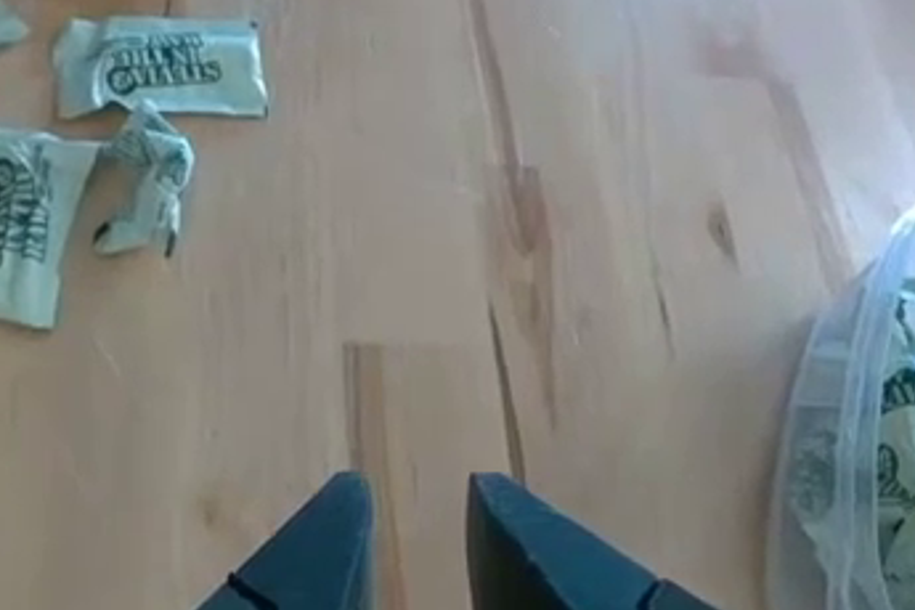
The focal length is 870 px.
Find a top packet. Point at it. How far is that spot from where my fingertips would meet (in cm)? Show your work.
Where the fingertips would meet: at (438, 519), depth ≈ 10.9 cm
Top packet: at (181, 62), depth ≈ 25.4 cm
Ahead = object depth - fingertip depth = 25.4 - 10.9 = 14.5 cm
Right of the fingertips ≈ -6.1 cm
Down from the fingertips ≈ -11.0 cm
Distance = √(ahead² + right² + down²) = √(14.5² + (-6.1)² + (-11.0)²) = 19.2 cm
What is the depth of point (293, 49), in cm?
26.9
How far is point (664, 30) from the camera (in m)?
0.31
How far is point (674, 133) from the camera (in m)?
0.29
